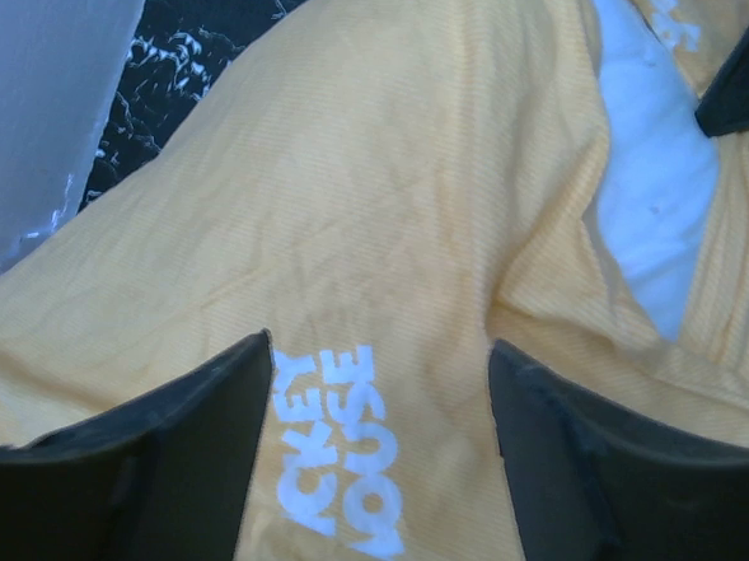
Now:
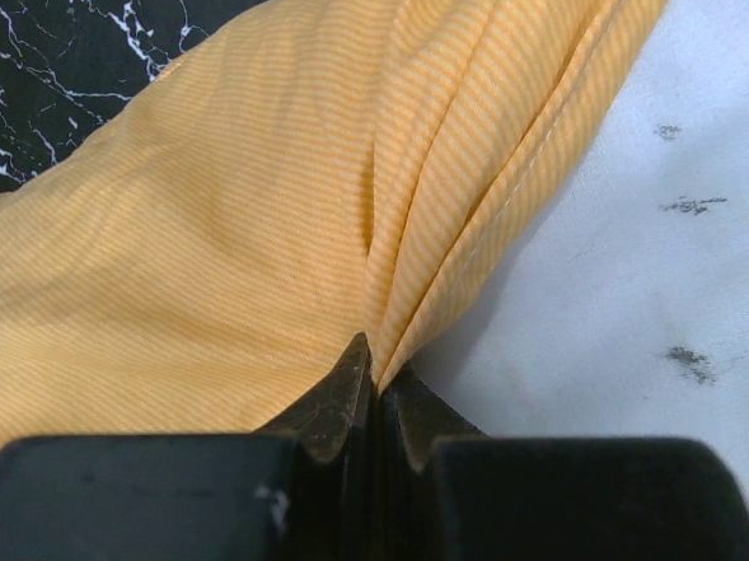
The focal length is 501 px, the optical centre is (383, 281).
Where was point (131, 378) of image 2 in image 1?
[187, 278]
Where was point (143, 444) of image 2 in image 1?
on the gripper
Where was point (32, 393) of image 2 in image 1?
[124, 296]
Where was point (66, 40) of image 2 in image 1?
[163, 114]
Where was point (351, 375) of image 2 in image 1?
on the gripper
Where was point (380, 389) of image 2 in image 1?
on the gripper
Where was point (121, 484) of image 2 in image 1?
on the gripper
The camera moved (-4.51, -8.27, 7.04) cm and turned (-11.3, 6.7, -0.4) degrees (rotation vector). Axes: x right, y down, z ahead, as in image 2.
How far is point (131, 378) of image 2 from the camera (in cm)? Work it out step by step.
In image 1: (187, 278)
Lens distortion: small
Without the rotation = (187, 278) rotated by (11.3, -6.7, 0.4) degrees = (111, 173)
Disparity in y = 173 - 378 = -205 px
Pixels from centre = 173 - 281 = -108 px
Depth = (focal length × move down - pixels from centre × move ahead) / disparity = (501 × (-8.27) - (-108) × 7.04) / (-205) = (-4143.27 - (-760.32)) / (-205) = -3382.95 / (-205) = 16.5 cm
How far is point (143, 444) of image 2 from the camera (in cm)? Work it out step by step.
In image 1: it moves with the camera, so can't triangulate
Depth ≈ 3.4 cm
